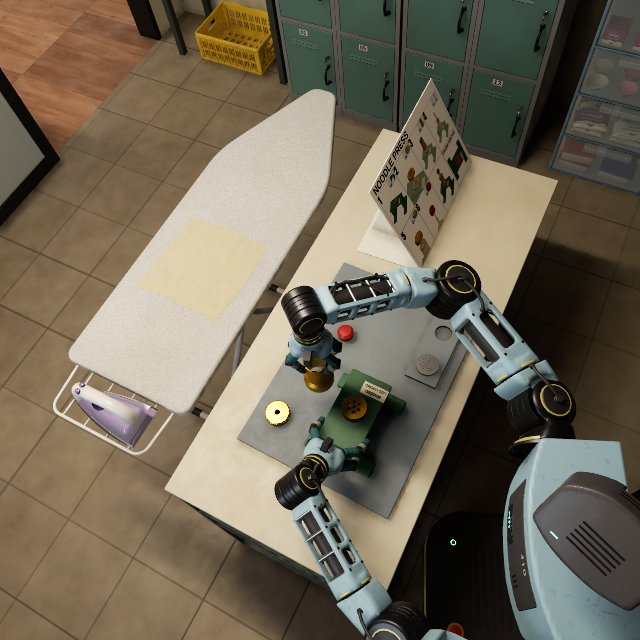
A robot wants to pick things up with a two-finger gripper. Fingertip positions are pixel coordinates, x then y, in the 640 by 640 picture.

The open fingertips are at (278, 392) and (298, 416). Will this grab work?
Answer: No

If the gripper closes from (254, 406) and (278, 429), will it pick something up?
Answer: No

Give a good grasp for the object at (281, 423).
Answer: [[261, 420], [293, 406]]

